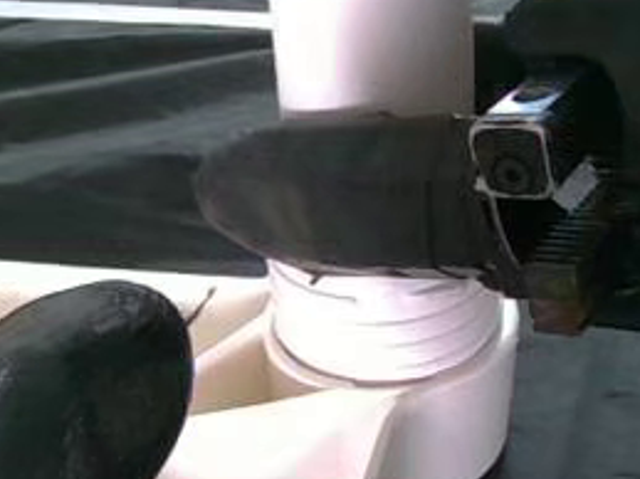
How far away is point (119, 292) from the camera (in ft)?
0.309

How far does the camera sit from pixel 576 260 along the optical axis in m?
0.140

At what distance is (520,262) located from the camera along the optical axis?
148mm

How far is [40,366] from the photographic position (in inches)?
2.94

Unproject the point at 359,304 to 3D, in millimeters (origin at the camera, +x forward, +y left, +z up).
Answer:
(191, -7, -12)

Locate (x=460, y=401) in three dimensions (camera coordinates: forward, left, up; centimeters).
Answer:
(21.3, -3.0, -3.5)

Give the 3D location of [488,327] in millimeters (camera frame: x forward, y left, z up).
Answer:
(211, -36, -19)

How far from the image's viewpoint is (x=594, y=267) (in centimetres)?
14.3

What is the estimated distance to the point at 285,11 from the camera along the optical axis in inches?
7.23

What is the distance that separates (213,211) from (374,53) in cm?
4.3

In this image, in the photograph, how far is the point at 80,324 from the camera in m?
0.083

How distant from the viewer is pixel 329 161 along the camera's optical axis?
165mm

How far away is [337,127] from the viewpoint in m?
0.168
